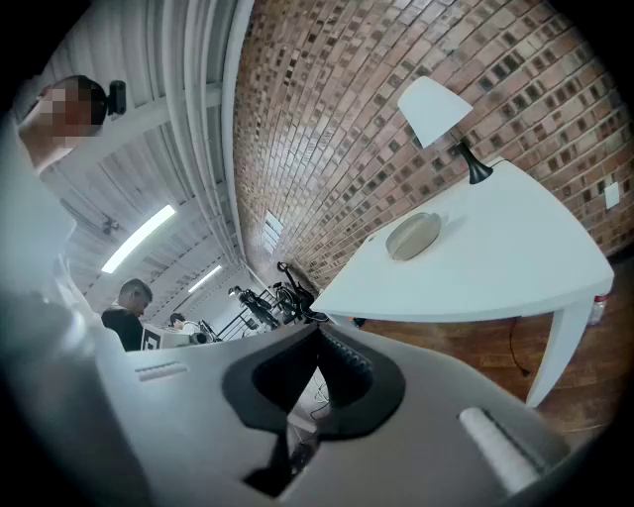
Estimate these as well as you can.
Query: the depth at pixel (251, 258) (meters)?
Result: It's about 4.549 m away.
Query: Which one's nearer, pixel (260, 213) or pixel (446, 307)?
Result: Pixel (446, 307) is the nearer one.
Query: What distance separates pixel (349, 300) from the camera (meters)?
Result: It's roughly 0.456 m from the lens.
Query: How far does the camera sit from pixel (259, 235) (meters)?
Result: 2.503 m or so.
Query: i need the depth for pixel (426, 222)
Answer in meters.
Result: 0.307 m from the camera.
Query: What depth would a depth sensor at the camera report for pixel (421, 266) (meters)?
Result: Approximately 0.302 m.
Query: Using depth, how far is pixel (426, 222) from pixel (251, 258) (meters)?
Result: Roughly 4.897 m in a straight line.
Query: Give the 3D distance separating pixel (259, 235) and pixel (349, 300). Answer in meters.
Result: Straight line: 2.385 m.
